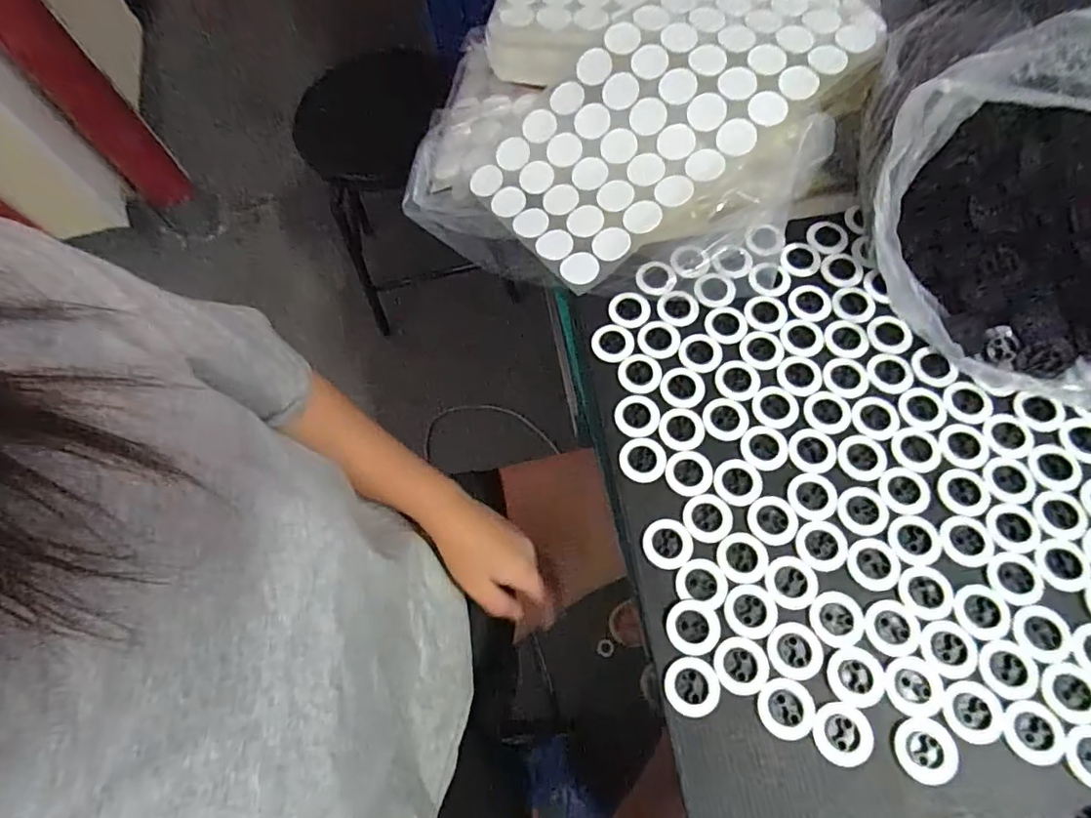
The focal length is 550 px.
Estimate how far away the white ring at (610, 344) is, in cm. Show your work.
Edge pixels: (590, 343), (635, 343)
True span: about 3.1 cm
Span in pixels = 635 - 590 = 45 px
Distance from the camera = focal length * true span / span in pixels = 550 * 3.1 / 45 = 37.9 cm
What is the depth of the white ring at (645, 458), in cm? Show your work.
Edge pixels: (618, 461), (667, 461)
True span: about 3.1 cm
Span in pixels = 667 - 618 = 49 px
Distance from the camera = focal length * true span / span in pixels = 550 * 3.1 / 49 = 34.8 cm
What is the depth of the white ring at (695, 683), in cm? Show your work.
Edge pixels: (691, 657), (691, 718)
True span: about 3.3 cm
Span in pixels = 718 - 657 = 61 px
Distance from the camera = focal length * true span / span in pixels = 550 * 3.3 / 61 = 29.8 cm
